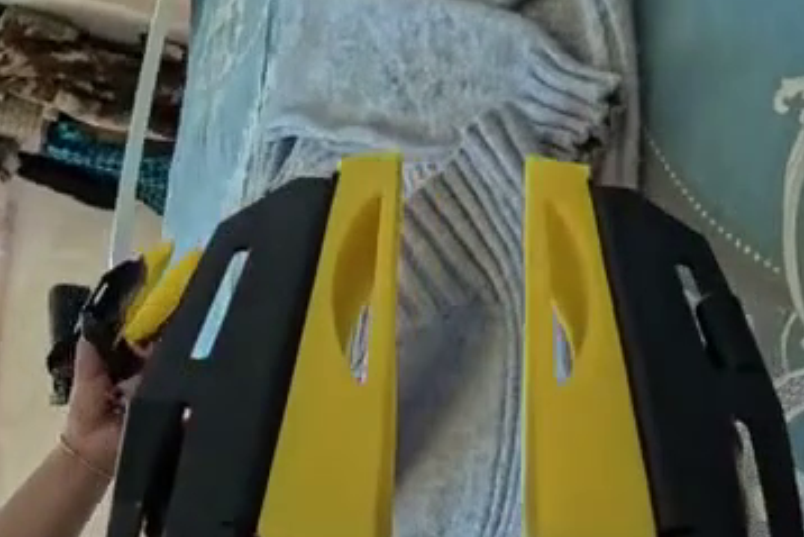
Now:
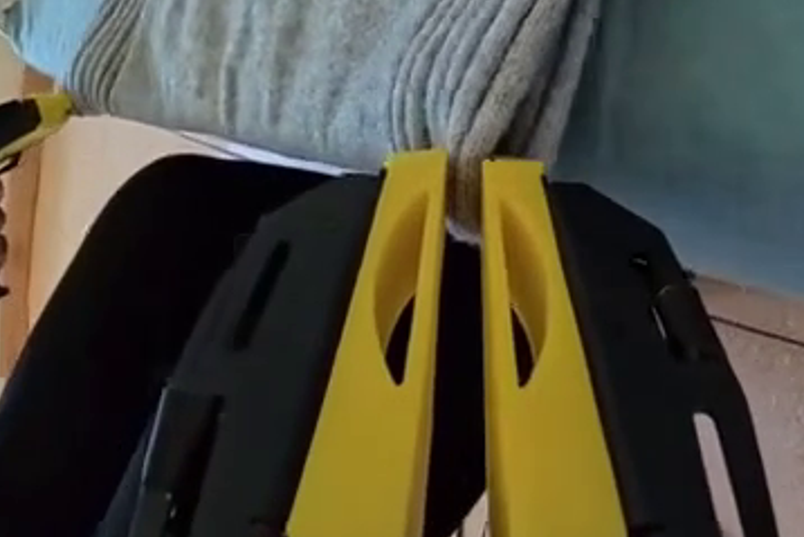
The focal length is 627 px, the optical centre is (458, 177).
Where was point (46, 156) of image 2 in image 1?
hidden
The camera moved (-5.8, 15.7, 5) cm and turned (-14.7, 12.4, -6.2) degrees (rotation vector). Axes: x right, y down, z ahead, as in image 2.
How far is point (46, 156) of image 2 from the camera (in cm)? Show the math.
In image 1: hidden, so can't triangulate
Depth by eye ~ 266.5 cm
